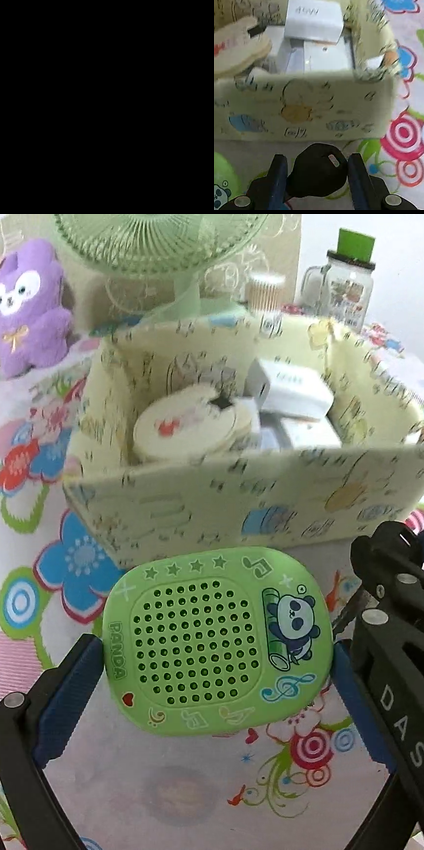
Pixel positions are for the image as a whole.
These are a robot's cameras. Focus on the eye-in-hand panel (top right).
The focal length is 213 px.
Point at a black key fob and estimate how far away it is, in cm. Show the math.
Pixel: (319, 174)
Edges: (315, 143), (317, 197)
Size in the image = √((317 − 315)² + (197 − 143)²) = 54 px
Real size ≈ 3.2 cm
Depth = focal length × real size ÷ size in the image = 213 × 3.2 ÷ 54 = 12.6 cm
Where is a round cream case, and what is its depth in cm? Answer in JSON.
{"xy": [234, 51], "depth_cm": 18.8}
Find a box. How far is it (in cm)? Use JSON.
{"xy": [267, 119], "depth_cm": 14.5}
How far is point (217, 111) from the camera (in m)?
0.135
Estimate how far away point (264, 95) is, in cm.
11.7
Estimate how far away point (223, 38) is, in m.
0.201
